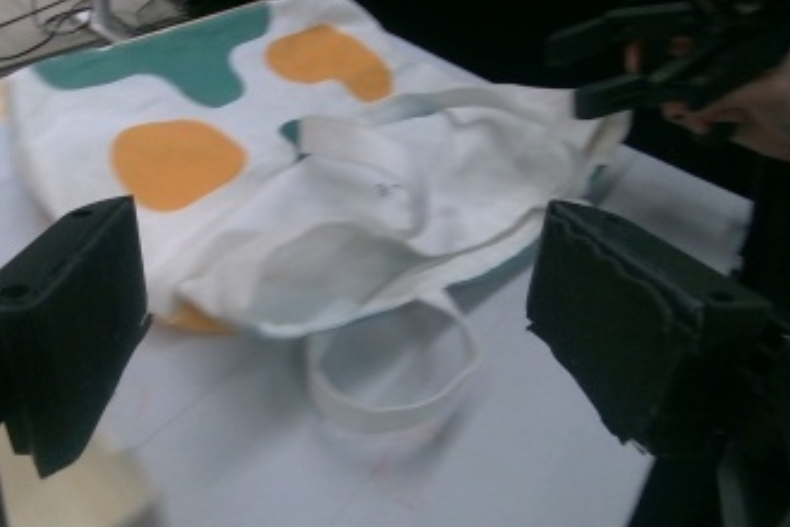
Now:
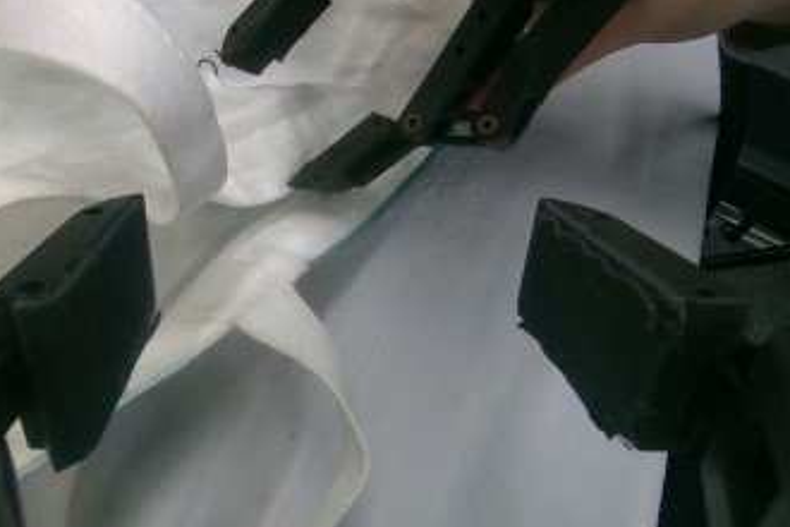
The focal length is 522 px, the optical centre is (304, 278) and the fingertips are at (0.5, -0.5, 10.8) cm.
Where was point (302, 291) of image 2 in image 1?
[451, 292]
